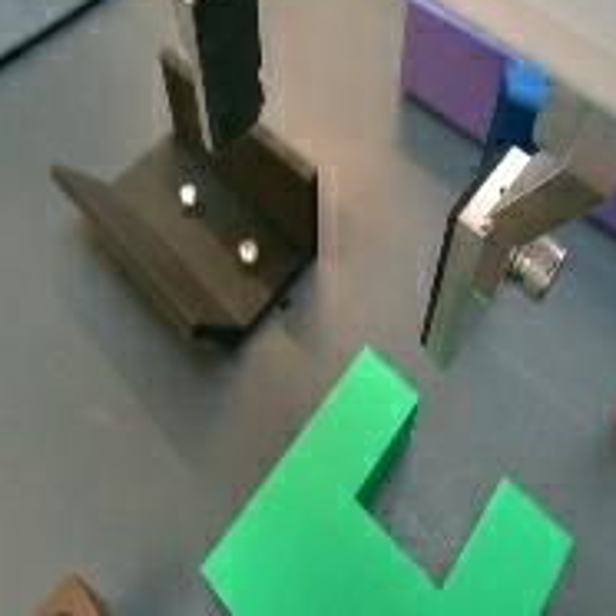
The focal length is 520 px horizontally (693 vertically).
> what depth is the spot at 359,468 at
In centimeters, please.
approximately 20.7 centimeters
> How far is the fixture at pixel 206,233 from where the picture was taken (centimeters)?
approximately 29.6 centimeters
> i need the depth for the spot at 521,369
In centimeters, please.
approximately 26.0 centimeters
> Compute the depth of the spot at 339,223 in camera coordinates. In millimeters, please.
approximately 306 millimeters
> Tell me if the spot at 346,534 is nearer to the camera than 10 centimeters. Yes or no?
no
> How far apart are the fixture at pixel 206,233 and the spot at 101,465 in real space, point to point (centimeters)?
approximately 11.1 centimeters
